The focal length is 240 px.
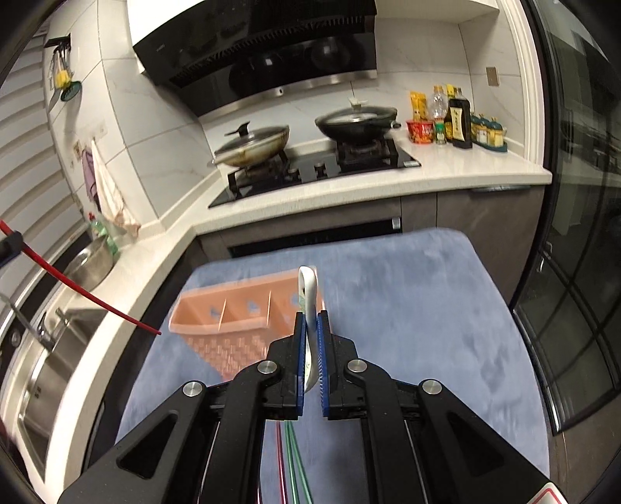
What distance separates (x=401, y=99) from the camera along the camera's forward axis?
922mm

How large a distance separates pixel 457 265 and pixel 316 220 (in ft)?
1.434

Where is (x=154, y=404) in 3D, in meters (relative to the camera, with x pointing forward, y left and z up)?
(0.305, 0.285, -0.260)

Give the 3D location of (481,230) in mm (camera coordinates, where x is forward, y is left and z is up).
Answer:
(693, -599, 107)

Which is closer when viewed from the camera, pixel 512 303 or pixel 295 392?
pixel 295 392

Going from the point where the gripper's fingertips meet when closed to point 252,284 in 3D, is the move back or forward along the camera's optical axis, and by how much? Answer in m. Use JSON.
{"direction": "forward", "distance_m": 0.151}

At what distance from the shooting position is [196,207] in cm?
88.0

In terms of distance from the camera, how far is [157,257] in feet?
2.024

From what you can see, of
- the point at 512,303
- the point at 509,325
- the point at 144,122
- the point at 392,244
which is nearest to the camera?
the point at 509,325

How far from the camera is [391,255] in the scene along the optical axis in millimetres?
470

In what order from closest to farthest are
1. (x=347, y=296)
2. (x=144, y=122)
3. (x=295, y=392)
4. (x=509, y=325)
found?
(x=295, y=392)
(x=509, y=325)
(x=347, y=296)
(x=144, y=122)

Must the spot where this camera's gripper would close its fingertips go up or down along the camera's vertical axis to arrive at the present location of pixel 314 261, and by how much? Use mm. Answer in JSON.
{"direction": "up", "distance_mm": 35}

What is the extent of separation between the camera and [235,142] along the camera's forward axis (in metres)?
0.819

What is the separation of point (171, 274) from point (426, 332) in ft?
2.169

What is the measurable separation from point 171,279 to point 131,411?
40.5 cm

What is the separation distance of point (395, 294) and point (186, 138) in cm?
111.1

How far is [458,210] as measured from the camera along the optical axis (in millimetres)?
661

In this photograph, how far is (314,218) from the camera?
0.719 metres

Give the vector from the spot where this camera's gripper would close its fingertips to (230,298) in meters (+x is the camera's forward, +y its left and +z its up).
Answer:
(0.165, 0.106, -0.012)

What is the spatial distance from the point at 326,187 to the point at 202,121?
2.777ft

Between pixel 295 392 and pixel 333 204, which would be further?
pixel 333 204

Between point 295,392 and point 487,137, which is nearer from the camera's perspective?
point 295,392

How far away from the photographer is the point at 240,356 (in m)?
0.267

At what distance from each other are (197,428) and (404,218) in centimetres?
75.1

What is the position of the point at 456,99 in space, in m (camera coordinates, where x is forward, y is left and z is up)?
(0.663, -0.573, 0.642)

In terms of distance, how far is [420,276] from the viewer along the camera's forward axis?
16.00 inches

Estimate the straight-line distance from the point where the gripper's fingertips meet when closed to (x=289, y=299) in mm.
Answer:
167
